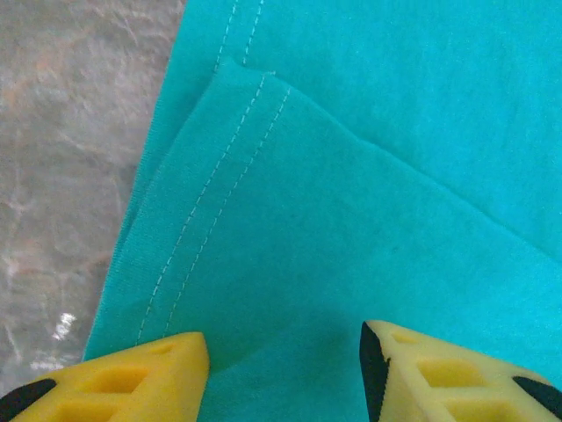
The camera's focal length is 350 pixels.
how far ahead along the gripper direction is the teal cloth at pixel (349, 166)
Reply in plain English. The teal cloth at pixel (349, 166) lies ahead of the gripper tips, along the gripper axis, by 0.021 m.
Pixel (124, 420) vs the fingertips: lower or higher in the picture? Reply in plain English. In the picture, pixel (124, 420) appears lower than the fingertips.
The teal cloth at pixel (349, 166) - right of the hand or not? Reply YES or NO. YES
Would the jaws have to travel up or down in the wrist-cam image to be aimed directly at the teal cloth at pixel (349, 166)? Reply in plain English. For the jaws to point directly at the teal cloth at pixel (349, 166), the camera frame direction is up.
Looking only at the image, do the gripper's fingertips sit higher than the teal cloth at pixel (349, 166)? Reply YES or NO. NO.
